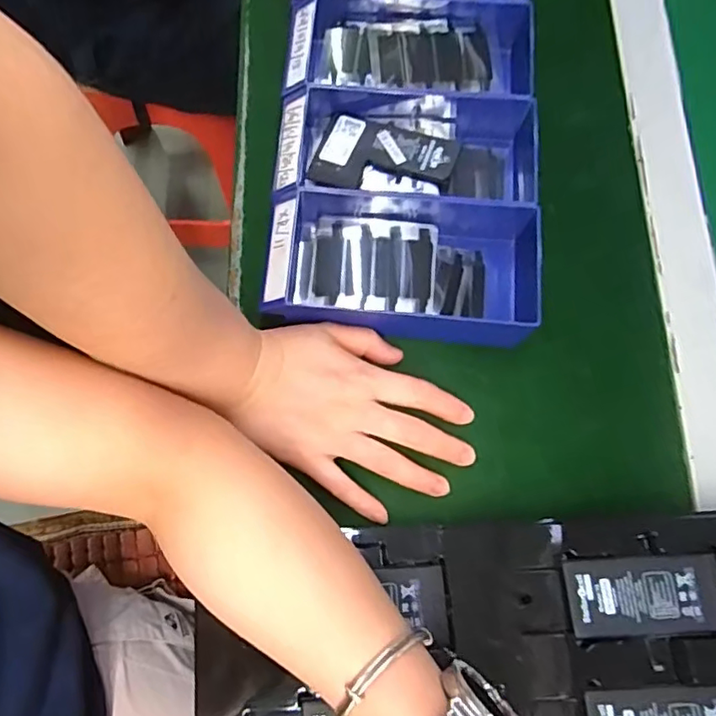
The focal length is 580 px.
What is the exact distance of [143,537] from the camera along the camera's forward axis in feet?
2.00

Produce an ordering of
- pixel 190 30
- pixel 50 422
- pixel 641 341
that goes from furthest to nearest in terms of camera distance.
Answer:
pixel 190 30, pixel 641 341, pixel 50 422

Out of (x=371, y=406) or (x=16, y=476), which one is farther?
(x=371, y=406)

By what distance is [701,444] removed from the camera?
0.40 metres

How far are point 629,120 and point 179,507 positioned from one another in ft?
1.45

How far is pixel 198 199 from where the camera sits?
146.9cm

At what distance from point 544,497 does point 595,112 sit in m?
0.30

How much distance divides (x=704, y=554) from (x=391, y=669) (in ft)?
0.68

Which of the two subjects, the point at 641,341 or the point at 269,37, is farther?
the point at 269,37

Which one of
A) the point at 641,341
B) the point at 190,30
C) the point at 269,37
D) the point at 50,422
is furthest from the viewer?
the point at 190,30

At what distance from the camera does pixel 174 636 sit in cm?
50.4

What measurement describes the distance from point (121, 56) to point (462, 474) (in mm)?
669

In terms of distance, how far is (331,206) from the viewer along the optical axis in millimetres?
417

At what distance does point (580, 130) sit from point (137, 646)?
55.6 cm

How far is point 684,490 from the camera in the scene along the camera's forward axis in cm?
39.0

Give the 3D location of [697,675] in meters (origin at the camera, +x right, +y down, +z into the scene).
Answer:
(0.183, 0.176, 0.331)

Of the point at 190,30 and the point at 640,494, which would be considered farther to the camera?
the point at 190,30

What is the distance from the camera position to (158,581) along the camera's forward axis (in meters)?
0.57

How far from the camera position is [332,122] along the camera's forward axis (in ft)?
1.49

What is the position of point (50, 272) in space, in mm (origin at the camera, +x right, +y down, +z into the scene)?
(-115, -31, 206)

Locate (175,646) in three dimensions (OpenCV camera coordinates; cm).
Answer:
(-16.9, 26.7, 49.3)

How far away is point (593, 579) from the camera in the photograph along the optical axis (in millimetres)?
346

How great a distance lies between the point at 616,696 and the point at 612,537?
86mm
